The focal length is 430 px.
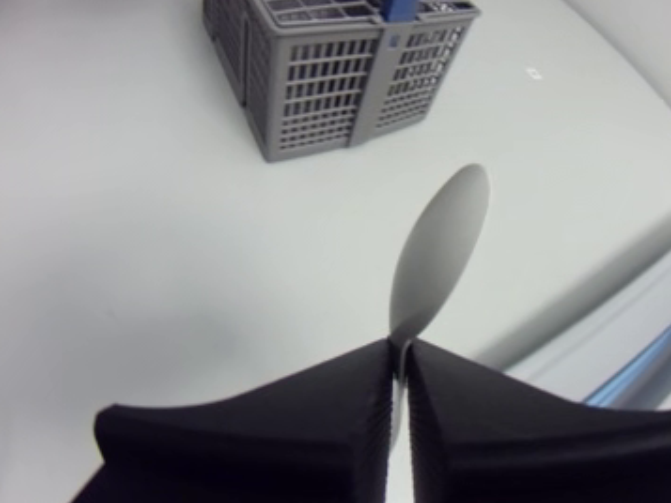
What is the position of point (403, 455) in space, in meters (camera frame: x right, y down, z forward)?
(0.035, 0.117, 0.224)

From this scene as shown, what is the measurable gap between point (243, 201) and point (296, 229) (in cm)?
4.2

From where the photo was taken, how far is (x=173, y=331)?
0.791ft

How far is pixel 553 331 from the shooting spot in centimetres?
27.5

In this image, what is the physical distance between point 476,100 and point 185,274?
30.5cm

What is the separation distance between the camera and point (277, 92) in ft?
0.80

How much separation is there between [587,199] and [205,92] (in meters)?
0.35

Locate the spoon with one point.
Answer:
(442, 258)

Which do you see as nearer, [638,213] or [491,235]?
[491,235]

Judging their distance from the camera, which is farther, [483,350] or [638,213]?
[638,213]

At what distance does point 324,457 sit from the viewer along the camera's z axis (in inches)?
1.53

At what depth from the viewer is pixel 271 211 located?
0.29 meters

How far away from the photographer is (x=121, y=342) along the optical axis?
232 millimetres

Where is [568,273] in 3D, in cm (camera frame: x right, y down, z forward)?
(18.2, 1.8, 30.1)

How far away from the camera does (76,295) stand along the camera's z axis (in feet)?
0.79

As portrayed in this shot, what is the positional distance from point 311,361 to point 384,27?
198 mm

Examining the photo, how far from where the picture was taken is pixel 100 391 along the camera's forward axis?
21.7 cm

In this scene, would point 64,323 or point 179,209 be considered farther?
point 179,209
